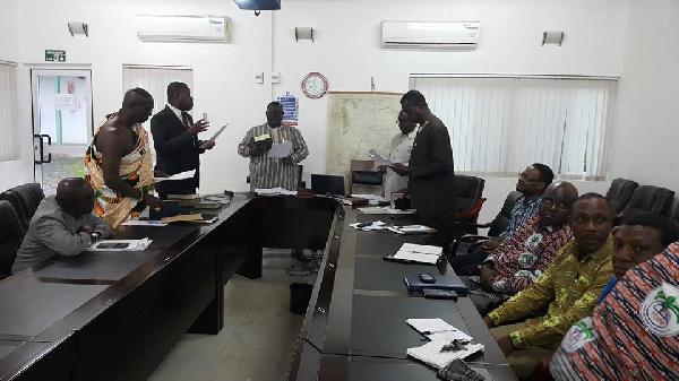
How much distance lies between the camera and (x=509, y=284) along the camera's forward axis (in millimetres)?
2359

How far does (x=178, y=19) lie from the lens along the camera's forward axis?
536cm

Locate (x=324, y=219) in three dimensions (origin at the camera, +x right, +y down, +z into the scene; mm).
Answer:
(-132, 253, 4062)

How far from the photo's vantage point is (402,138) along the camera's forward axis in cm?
478

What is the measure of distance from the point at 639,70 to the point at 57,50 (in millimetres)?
6480

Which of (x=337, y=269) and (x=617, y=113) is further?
(x=617, y=113)

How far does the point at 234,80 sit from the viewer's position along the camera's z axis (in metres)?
5.54

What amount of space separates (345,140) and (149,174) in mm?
2846

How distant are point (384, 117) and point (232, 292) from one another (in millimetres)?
2732

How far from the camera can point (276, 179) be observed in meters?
4.68

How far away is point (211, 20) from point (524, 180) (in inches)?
160

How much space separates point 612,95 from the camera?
5348 mm

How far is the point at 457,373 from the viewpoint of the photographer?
3.91 feet

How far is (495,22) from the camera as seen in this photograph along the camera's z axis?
5285mm

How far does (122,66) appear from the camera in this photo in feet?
18.2

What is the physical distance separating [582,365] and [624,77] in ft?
16.3

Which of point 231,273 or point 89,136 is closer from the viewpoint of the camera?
point 231,273

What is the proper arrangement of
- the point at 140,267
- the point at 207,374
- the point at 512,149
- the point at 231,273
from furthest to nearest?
the point at 512,149
the point at 231,273
the point at 207,374
the point at 140,267

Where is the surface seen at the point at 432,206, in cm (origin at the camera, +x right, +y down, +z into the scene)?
(66, 11, 333)

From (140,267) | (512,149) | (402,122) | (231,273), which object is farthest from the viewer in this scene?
(512,149)

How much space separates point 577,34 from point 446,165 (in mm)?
3174

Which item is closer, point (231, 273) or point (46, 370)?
point (46, 370)

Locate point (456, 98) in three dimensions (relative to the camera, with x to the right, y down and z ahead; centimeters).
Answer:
(136, -107, 549)
